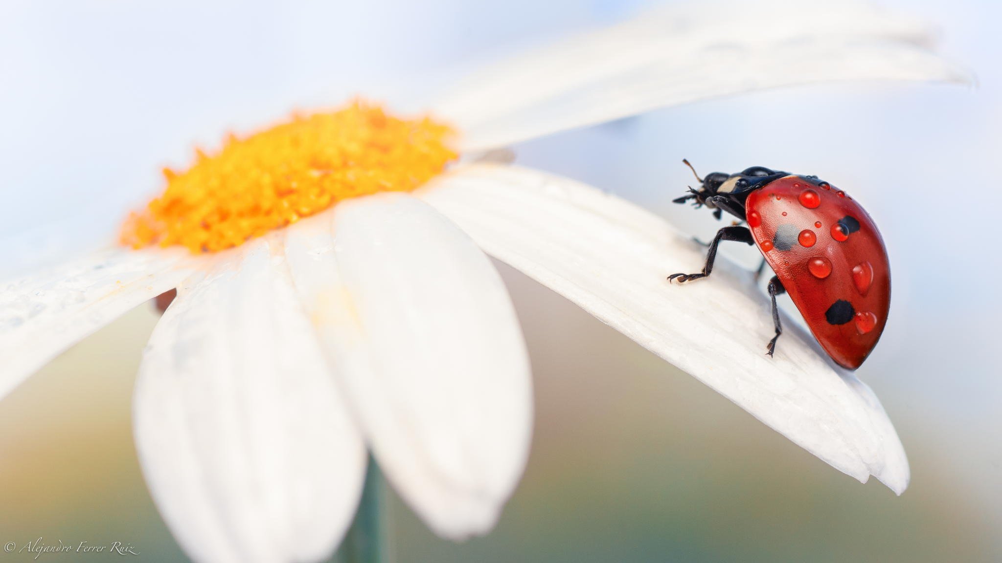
Give the depth of the curved white petal at (x=671, y=316) relative to the camera.
0.026 meters
So how far away from us is the point at (x=497, y=381) in this picture?
0.020 meters
In this image, is the point at (x=796, y=220) over 0.016 meters away from the camera? Yes or no?
yes
